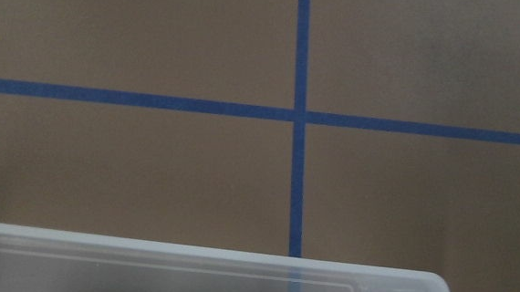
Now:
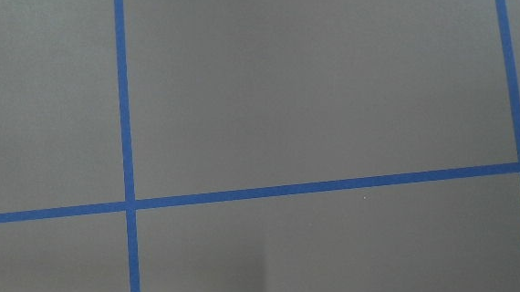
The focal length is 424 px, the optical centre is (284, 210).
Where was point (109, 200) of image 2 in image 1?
[272, 105]
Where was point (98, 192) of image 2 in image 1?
[260, 92]
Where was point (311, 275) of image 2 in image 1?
[492, 231]
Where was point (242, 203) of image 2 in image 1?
[428, 140]
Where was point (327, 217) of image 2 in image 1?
[511, 171]
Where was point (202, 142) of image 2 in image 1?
[389, 59]
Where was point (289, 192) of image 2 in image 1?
[477, 137]
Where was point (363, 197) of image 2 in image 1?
out of view
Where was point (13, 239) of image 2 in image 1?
[130, 132]
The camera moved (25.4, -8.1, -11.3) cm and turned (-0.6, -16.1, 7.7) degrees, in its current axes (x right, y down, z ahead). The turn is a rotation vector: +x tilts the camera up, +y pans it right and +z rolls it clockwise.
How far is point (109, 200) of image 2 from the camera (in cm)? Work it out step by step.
Same point in image 1: (272, 105)
Lens distortion: small
Without the rotation = (272, 105) rotated by (0.6, 16.1, -7.7) degrees = (378, 92)
Shift in x = 378 - 109 = 269 px
Pixels from centre = 378 - 284 = 94 px
Depth = (focal length * move right - pixels from centre * move ahead) / shift = (424 * 25.4 - 94 * (-11.3)) / 269 = (10769.6 - (-1062.2)) / 269 = 11831.8 / 269 = 44.0 cm
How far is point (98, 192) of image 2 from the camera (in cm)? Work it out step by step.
Same point in image 1: (260, 92)
Lens distortion: small
Without the rotation = (260, 92) rotated by (0.6, 16.1, -7.7) degrees = (364, 81)
Shift in x = 364 - 98 = 266 px
Pixels from centre = 364 - 284 = 80 px
Depth = (focal length * move right - pixels from centre * move ahead) / shift = (424 * 25.4 - 80 * (-11.3)) / 266 = (10769.6 - (-904)) / 266 = 11673.6 / 266 = 43.9 cm
